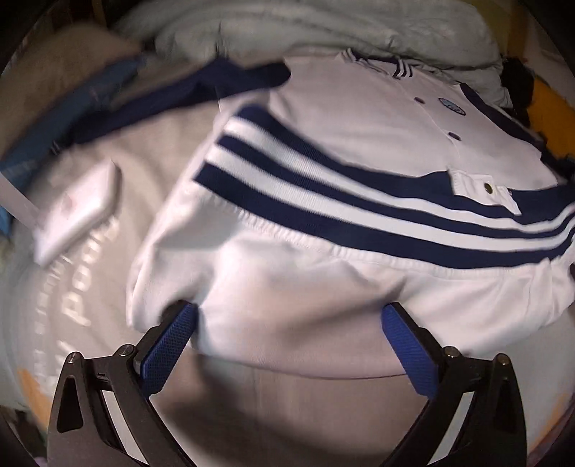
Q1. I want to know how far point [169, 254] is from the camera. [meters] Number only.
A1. 0.107

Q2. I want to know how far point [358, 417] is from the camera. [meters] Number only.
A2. 0.080

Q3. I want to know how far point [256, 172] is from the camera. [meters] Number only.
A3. 0.123

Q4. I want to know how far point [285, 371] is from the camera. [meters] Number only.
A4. 0.094

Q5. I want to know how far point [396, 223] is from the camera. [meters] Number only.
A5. 0.127

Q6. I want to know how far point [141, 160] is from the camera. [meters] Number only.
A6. 0.180

